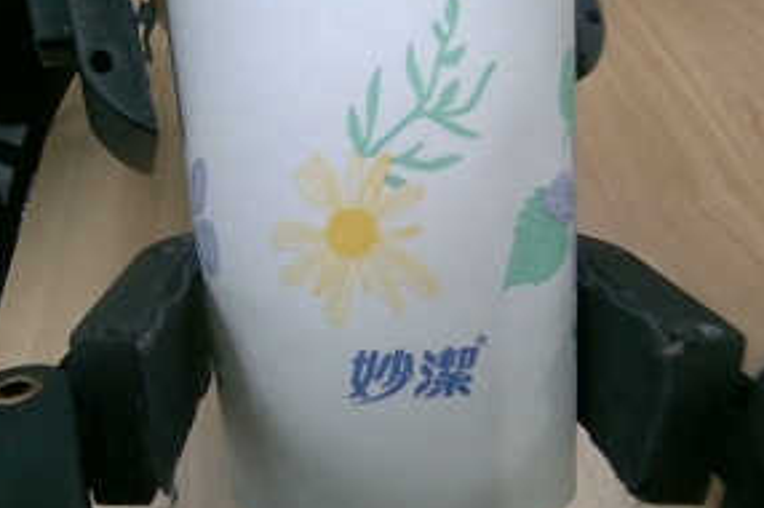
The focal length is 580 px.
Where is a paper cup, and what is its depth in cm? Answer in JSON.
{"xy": [372, 49], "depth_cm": 6.8}
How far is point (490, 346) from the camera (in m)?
0.075
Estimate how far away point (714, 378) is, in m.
0.067
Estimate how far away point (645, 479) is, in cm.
7.2
